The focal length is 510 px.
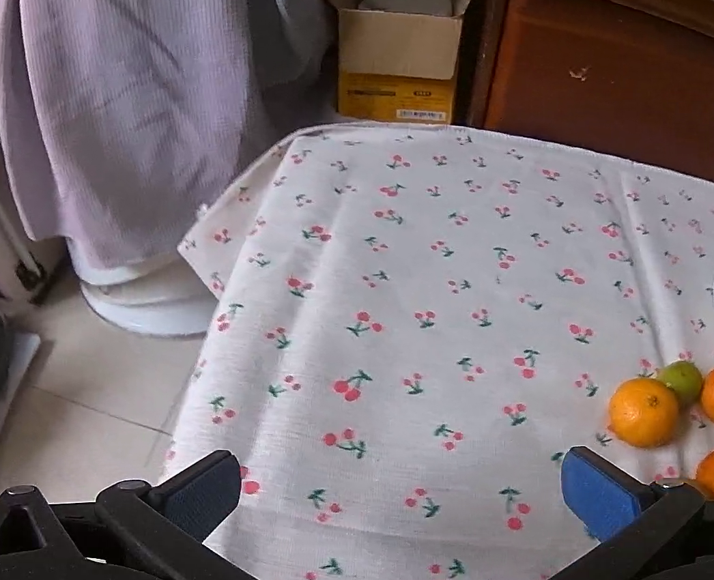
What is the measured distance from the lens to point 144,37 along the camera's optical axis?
41.5 centimetres

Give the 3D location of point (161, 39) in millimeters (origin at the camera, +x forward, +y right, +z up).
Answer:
(422, -191, 241)

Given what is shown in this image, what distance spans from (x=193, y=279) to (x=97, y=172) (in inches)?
7.58

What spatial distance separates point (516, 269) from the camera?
0.293 m

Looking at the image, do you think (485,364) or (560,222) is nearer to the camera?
(485,364)

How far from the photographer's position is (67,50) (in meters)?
0.402

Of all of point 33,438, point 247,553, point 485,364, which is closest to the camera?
point 247,553

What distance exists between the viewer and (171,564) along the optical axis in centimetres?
6.5

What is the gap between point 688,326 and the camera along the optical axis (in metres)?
0.263

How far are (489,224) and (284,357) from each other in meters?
0.164

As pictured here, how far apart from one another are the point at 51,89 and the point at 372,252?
15.26 inches

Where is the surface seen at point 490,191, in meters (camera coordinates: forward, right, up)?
(0.348, 0.093, 0.071)

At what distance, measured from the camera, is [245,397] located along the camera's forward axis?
22.3cm

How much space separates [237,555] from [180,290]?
1.639 ft

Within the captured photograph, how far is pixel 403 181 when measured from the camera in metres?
0.349

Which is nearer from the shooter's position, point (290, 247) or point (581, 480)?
point (581, 480)

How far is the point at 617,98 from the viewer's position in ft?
1.160

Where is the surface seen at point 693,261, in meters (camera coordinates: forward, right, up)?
(0.306, 0.238, 0.025)

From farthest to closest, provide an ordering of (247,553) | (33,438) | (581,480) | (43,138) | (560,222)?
(33,438) > (43,138) > (560,222) > (247,553) > (581,480)

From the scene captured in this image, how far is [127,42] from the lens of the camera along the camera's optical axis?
413 mm

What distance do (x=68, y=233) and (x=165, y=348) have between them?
0.207 m

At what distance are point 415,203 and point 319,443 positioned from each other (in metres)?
0.183

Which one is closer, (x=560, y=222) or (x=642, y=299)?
(x=642, y=299)
